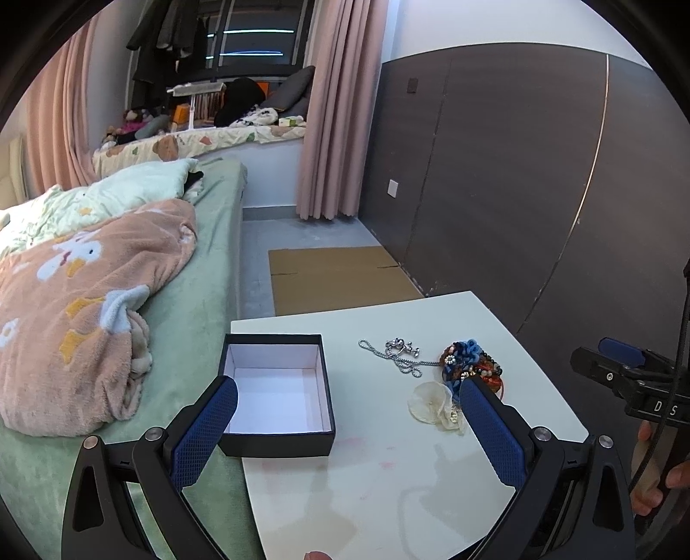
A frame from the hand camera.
farther from camera: point [390, 175] or point [296, 379]? Tell me briefly.
Answer:
I think point [390, 175].
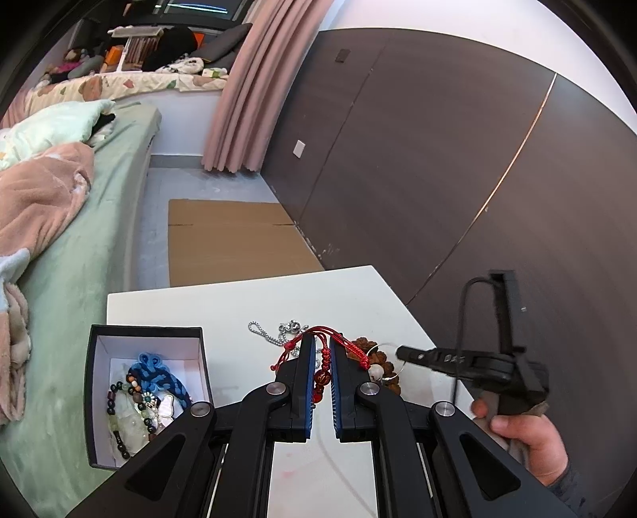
farther from camera: point [233, 297] or point [385, 250]? Tell me briefly.
Answer:
I think point [385, 250].
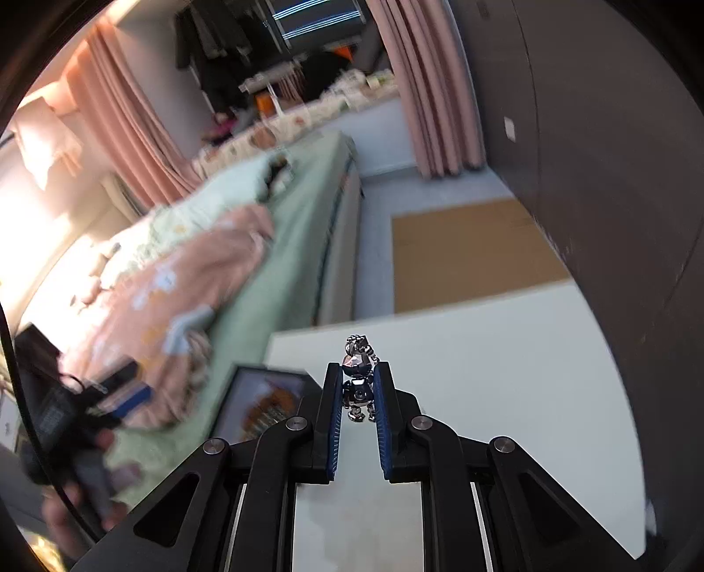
farther from camera: point [141, 240] or point [570, 337]? Tell me briefly.
Answer:
I think point [141, 240].
